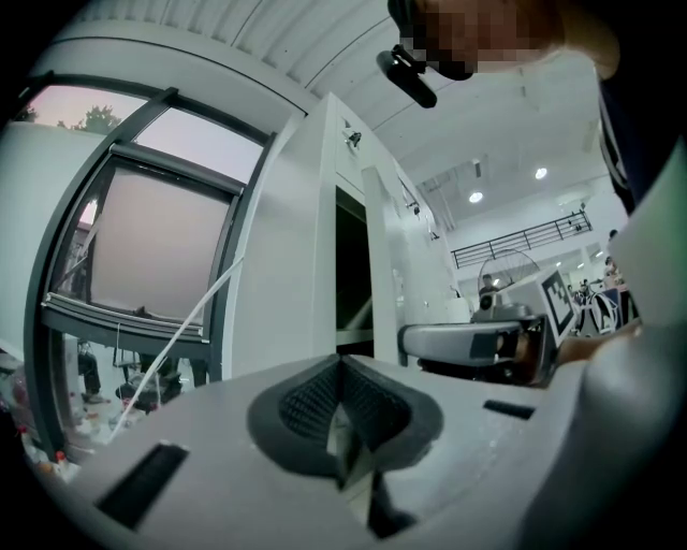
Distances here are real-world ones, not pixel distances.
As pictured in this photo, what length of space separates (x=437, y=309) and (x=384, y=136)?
67.99 inches

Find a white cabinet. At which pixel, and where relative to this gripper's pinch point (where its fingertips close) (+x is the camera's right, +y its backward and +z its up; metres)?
(291, 270), offset (-0.071, -0.085, 0.059)

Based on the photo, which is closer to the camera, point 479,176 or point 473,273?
point 479,176

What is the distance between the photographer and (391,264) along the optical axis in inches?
5.70

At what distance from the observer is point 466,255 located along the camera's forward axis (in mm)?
5116

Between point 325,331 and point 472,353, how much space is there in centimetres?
12.7

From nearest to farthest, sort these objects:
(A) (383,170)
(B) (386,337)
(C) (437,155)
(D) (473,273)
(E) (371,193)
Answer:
(B) (386,337) → (E) (371,193) → (A) (383,170) → (C) (437,155) → (D) (473,273)

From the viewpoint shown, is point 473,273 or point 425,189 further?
point 473,273

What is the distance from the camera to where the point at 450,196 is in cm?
427.6

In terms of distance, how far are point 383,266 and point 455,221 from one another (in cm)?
700.4

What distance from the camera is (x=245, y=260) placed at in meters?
0.43

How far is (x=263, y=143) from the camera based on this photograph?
101.1 centimetres

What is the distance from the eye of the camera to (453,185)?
3.90 meters

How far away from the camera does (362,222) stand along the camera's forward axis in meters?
0.31

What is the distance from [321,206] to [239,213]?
2.584 ft

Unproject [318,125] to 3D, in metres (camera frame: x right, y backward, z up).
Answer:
(-0.055, -0.289, 0.341)

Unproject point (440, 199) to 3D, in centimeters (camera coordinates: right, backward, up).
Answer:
(306.9, -434.8, 236.8)

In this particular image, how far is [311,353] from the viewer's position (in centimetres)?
13.8
